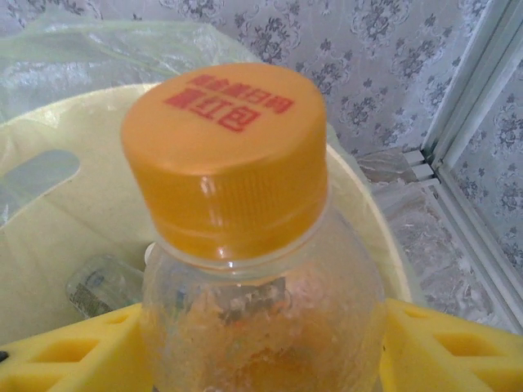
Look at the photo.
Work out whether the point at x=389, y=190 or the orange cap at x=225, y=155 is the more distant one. point at x=389, y=190
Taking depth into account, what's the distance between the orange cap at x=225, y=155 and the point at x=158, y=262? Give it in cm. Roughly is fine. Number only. 4
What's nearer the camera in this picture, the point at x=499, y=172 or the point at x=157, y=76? point at x=157, y=76
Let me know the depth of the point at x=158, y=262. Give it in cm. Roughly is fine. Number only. 7
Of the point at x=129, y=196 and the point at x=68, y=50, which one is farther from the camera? point at x=129, y=196
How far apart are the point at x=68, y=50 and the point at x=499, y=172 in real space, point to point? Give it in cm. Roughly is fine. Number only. 49
